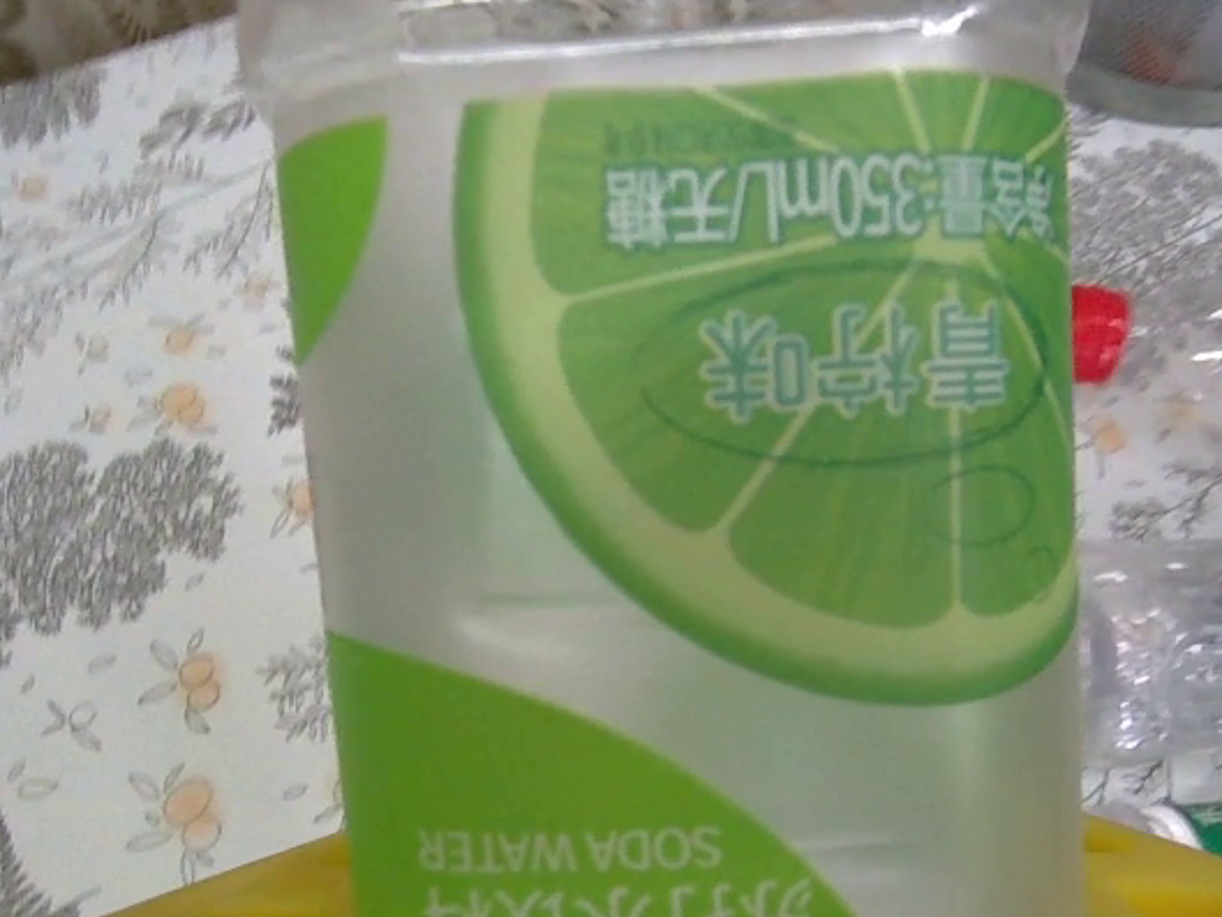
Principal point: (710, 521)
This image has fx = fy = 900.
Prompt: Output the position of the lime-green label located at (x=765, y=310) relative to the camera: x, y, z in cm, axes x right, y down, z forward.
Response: (0.3, -1.2, 5.3)

